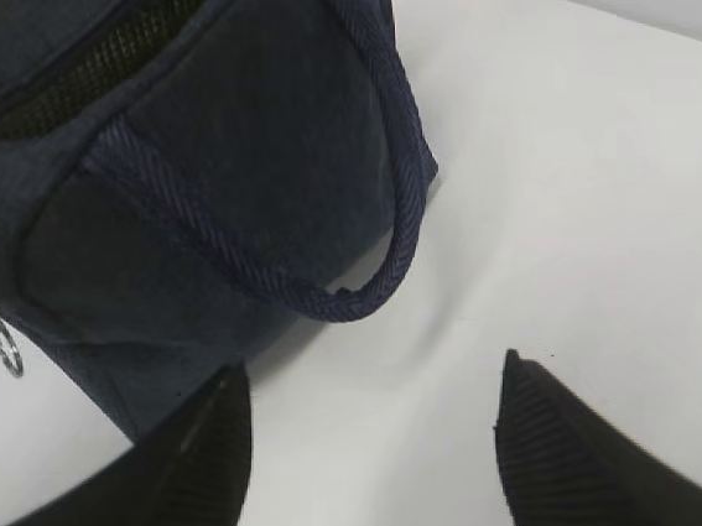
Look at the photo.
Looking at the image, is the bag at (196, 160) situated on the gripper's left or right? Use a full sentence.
From the hand's current position, the bag at (196, 160) is to the left.
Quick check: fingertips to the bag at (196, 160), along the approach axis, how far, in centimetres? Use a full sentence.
Counting only the direction the gripper points, the bag at (196, 160) is ahead of the jaw tips by 10.3 cm.
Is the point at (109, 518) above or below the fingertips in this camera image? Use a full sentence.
In the camera image, the point at (109, 518) is below the fingertips.
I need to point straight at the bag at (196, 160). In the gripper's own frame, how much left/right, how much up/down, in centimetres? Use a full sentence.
The in-plane displacement from the gripper axis to the bag at (196, 160) amounts to 5.8 cm left and 2.4 cm up.
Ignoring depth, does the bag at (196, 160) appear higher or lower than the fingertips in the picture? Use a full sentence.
The bag at (196, 160) is higher in the picture.
